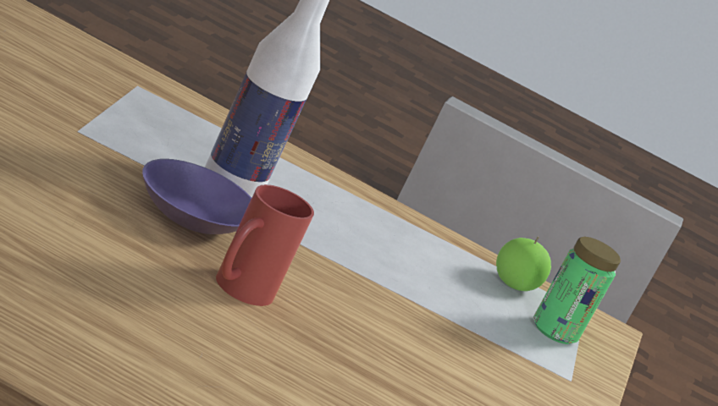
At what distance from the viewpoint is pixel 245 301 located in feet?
5.740

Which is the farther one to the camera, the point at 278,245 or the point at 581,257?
the point at 581,257

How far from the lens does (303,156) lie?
86.06 inches

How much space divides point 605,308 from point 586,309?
274.4 cm

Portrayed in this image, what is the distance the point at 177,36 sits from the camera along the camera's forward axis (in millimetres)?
5316

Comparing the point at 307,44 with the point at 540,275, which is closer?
the point at 307,44

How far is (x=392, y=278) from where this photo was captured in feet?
6.441

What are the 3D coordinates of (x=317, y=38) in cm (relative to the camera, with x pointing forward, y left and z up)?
(189.0, 4.8, 18.7)

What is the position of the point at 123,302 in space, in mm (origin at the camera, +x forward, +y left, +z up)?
(1641, 232, -98)

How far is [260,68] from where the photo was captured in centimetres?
188.8

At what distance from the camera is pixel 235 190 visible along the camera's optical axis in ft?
6.301

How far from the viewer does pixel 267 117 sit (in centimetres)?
189.9

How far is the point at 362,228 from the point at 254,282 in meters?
0.340

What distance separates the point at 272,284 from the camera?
175.0cm

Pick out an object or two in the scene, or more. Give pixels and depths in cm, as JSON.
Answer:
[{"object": "bowl", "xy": [196, 196], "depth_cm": 191.5}, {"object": "jar", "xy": [577, 290], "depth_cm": 197.3}]

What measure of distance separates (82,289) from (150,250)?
147mm

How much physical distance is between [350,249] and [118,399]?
21.85 inches
